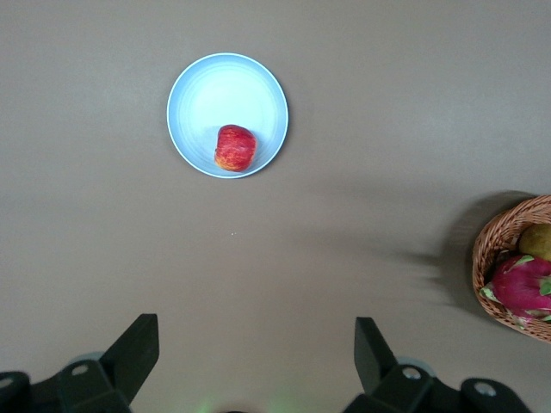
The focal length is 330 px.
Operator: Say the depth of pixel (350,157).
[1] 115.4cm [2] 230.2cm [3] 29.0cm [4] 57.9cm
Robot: 4
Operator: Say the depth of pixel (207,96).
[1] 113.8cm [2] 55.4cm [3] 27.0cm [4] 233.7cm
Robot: 2
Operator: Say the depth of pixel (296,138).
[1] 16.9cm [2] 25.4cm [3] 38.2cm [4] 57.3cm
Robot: 4
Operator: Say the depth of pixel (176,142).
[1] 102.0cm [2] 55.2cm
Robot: 2
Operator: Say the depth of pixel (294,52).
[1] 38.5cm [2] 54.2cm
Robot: 2
